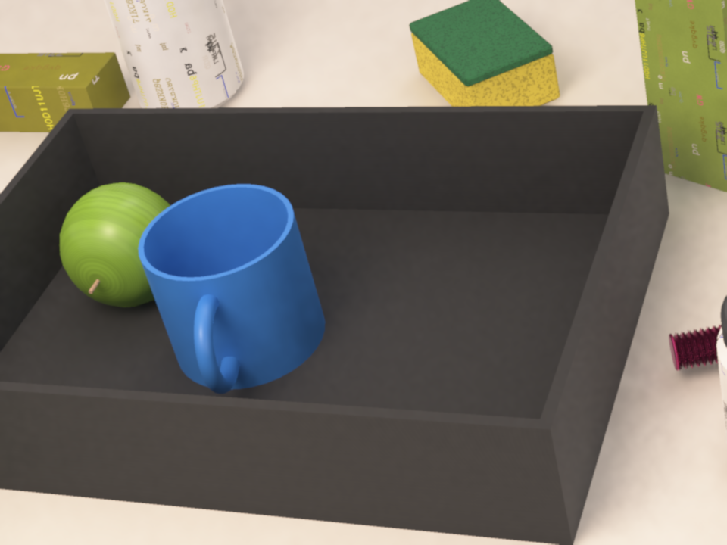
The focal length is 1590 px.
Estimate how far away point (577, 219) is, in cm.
93.7
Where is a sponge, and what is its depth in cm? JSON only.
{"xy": [485, 56], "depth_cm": 103.5}
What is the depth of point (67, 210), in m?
1.02
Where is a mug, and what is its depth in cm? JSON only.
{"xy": [238, 304], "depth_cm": 84.4}
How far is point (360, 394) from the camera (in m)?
0.85
